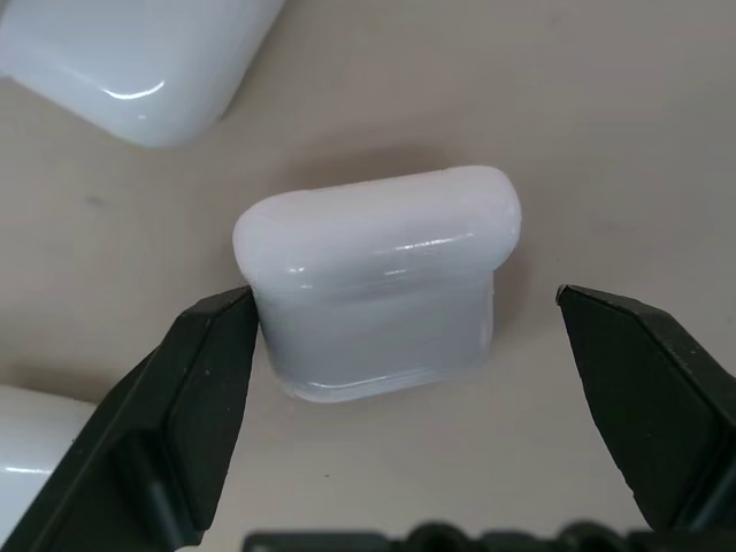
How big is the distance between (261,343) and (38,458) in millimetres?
49

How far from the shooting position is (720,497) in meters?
0.061

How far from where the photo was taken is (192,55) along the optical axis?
0.210 ft

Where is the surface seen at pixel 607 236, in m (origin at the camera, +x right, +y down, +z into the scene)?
(0.053, -0.010, 0.099)

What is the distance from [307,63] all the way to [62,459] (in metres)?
0.072

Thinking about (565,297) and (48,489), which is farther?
(565,297)

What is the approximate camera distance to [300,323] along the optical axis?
0.087 m

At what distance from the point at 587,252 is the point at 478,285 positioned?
0.031m

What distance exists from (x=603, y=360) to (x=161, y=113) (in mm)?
86

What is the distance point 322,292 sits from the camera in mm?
82

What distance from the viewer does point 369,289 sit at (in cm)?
8.3

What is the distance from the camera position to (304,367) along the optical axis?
0.303 ft

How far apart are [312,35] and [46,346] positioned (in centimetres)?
8.1

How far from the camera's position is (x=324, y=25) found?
78mm

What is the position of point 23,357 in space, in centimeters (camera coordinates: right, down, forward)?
(-7.1, 1.6, 9.2)

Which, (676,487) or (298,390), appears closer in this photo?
(676,487)

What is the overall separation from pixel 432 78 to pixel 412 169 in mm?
17

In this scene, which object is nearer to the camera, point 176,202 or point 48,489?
point 48,489

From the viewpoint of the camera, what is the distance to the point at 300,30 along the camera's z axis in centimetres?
7.8

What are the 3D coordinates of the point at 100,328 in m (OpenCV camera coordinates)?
(-0.055, 0.010, 0.091)

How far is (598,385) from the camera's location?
0.085 m
